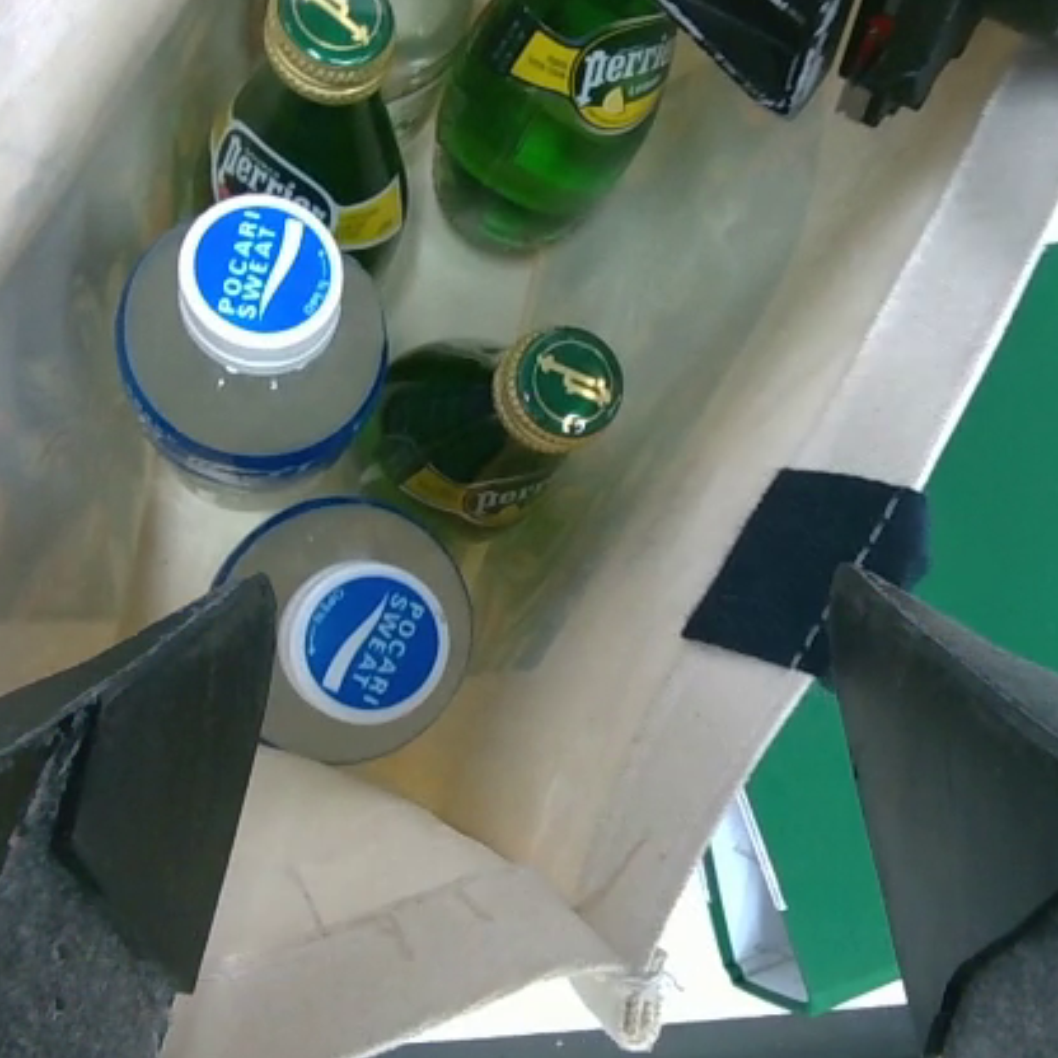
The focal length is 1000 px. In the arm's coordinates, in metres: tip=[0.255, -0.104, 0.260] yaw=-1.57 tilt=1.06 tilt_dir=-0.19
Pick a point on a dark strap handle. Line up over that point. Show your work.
Dark strap handle: at (797, 560)
Spot straight below the gripper: (466, 607)
Gap right in the picture ≈ 0.049 m
Gap up in the picture ≈ 0.008 m
Picture right, in the arm's axes = (cos(yaw), sin(yaw)) = (cos(-1.57), sin(-1.57)) = (0.001, -1.000)
Picture up, in the arm's axes = (-sin(yaw), cos(yaw)) = (1.000, 0.001)
Move = gap right × picture right + gap up × picture up = 0.049 × (0.001, -1.000) + 0.008 × (1.000, 0.001) = (0.008, -0.049) m
New position = tip + move = (0.255, -0.104) + (0.008, -0.049) = (0.263, -0.153) m
Distance to move = √(0.008² + (-0.049)²) = 0.050 m
Lined up before the move (within 0.02 m)? 0.050 ≥ 0.02, so no
